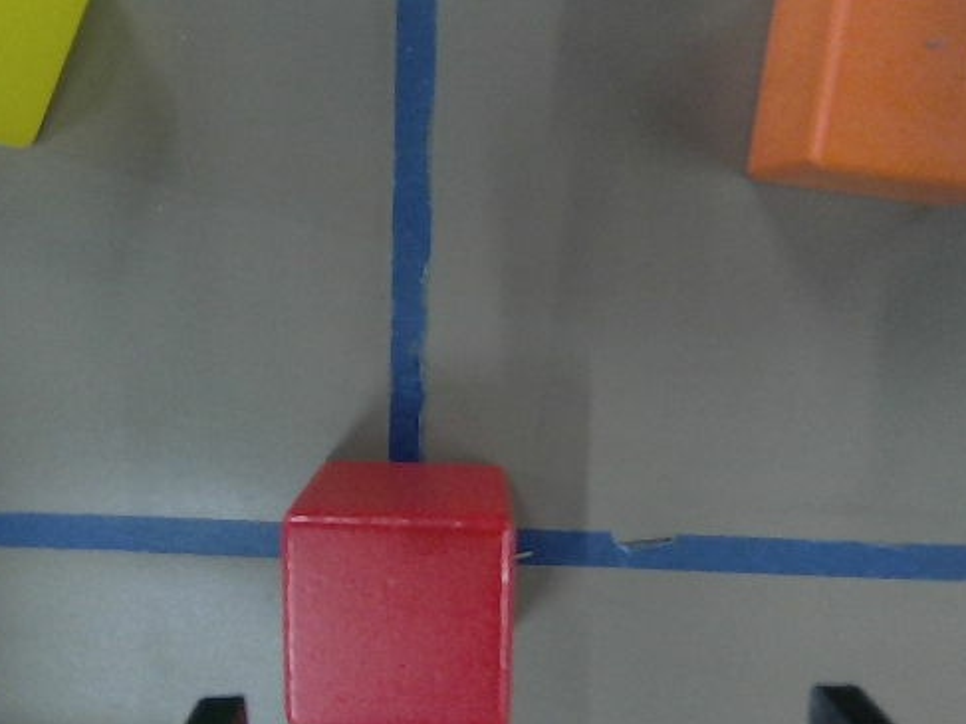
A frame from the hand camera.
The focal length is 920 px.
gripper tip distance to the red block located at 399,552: 0.047 m.
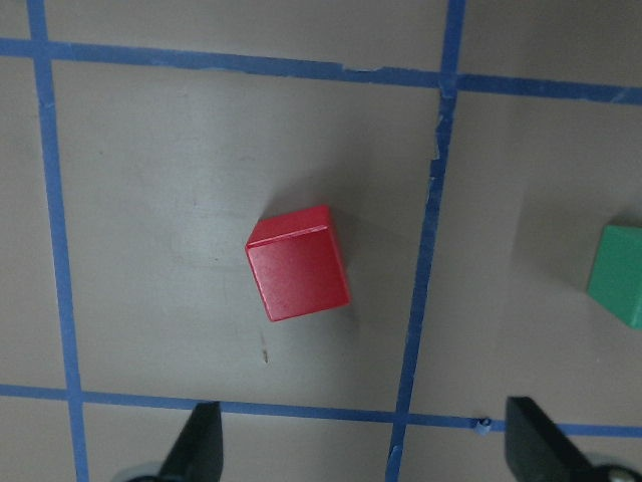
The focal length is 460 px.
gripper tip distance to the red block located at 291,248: 0.112 m.
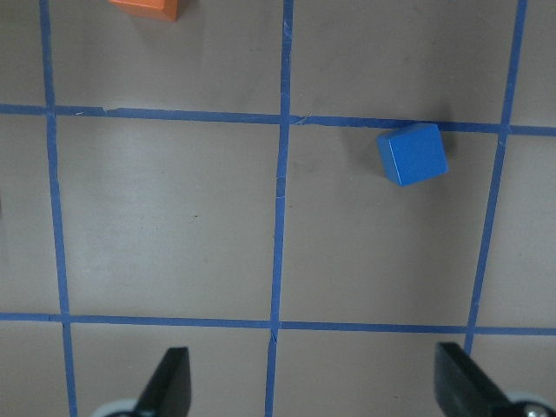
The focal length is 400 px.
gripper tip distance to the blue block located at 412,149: 0.280 m.
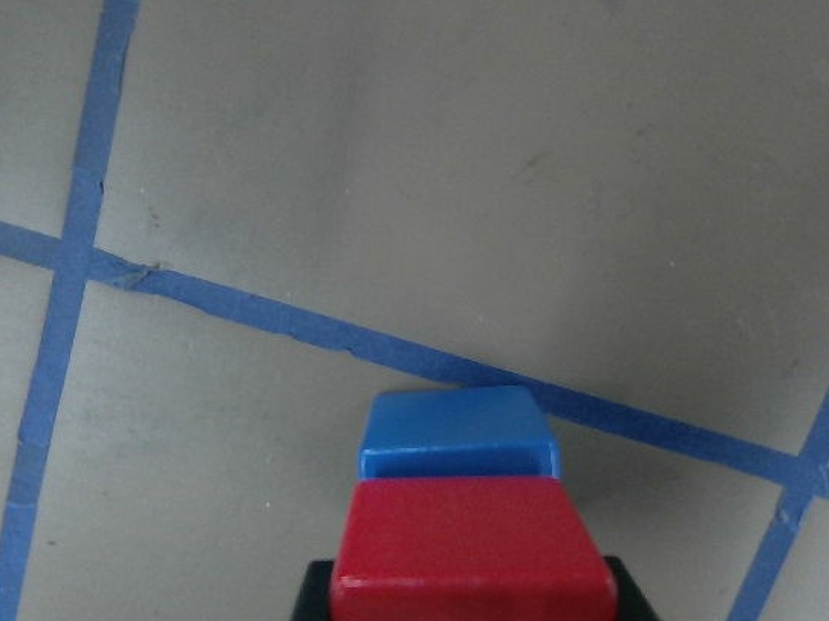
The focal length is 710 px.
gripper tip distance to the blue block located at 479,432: 0.042 m.
